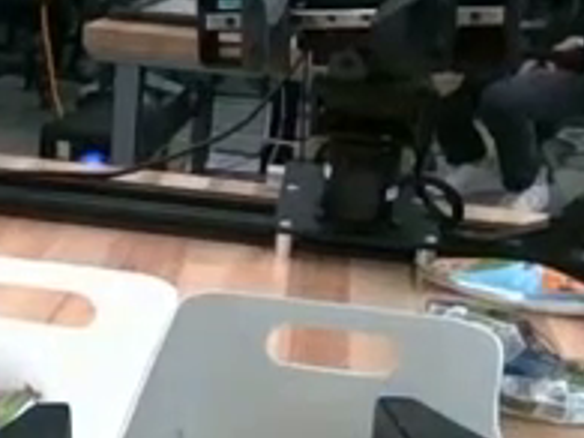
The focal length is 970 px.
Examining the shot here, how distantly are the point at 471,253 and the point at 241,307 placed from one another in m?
0.349

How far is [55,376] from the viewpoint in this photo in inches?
17.61

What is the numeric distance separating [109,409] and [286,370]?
86mm

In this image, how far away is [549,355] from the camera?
1.700 feet

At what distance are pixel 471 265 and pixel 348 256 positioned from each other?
8.9 centimetres

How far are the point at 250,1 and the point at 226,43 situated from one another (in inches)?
1.14

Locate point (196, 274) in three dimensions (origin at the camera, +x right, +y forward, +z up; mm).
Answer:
(-68, 673, -39)

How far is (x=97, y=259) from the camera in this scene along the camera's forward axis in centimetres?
68.2

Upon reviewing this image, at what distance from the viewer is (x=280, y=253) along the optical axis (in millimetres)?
729

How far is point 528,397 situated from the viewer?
518 mm

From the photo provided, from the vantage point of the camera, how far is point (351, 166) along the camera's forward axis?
744 mm

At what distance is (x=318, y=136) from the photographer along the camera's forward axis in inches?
29.19

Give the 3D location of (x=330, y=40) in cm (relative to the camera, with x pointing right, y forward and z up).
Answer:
(2.0, 56.7, 10.0)

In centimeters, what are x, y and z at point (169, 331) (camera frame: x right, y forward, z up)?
(-5.0, 38.8, -4.5)

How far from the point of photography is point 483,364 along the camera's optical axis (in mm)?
415

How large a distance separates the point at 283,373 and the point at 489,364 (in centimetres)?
8.9

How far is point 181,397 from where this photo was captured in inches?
16.74
